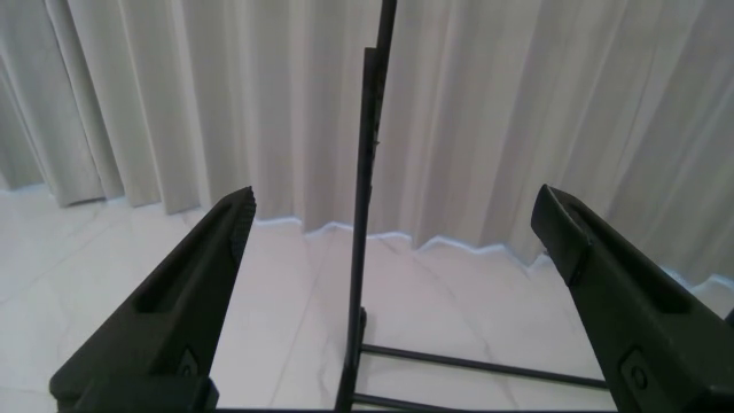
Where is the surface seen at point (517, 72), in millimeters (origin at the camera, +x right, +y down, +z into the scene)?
(449, -404, 1087)

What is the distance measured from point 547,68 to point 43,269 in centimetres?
162.5

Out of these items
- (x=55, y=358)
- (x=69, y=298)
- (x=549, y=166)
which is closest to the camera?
(x=55, y=358)

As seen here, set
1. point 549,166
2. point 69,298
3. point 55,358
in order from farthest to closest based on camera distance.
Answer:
point 549,166, point 69,298, point 55,358

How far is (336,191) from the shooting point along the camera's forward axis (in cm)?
138.8

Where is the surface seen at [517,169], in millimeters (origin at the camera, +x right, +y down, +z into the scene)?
(515, -137, 1252)

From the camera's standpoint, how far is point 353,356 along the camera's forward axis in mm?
850

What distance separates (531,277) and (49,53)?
179.4 cm

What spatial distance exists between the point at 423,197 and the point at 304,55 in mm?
605

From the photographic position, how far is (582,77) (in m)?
1.064

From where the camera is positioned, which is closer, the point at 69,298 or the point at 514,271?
the point at 69,298

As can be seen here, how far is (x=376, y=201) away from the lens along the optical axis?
1.352 meters

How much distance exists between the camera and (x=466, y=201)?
134.0 centimetres

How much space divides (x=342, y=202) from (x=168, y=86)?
0.710 m

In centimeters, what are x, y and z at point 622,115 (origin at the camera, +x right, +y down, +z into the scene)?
(77.0, -28.4, 110.3)

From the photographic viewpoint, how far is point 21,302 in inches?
39.33

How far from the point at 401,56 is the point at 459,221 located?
2.046 ft

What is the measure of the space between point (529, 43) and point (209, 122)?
3.395 ft

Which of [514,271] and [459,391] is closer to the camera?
[459,391]

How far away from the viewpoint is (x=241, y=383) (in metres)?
0.863

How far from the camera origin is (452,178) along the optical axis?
1.309 m

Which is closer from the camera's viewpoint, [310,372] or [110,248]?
[310,372]

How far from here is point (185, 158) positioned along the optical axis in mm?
1351
